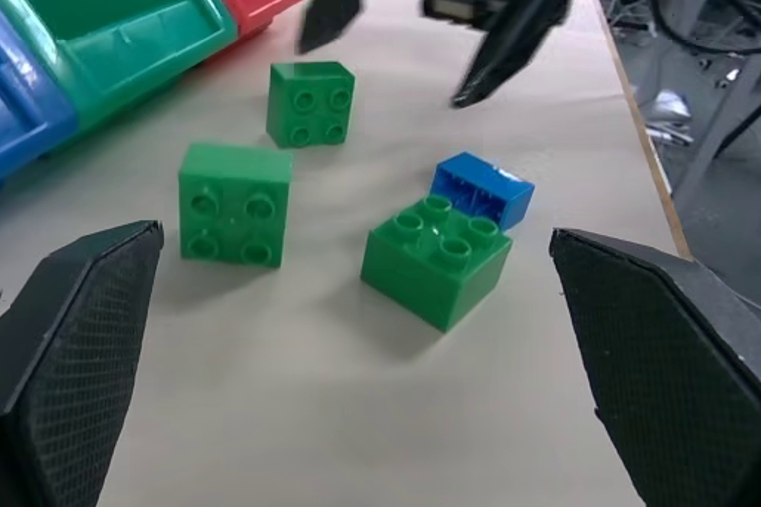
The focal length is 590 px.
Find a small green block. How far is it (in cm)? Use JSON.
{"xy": [309, 93], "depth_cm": 24.2}
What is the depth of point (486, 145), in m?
0.272
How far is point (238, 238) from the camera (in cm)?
17.8
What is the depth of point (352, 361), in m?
0.156
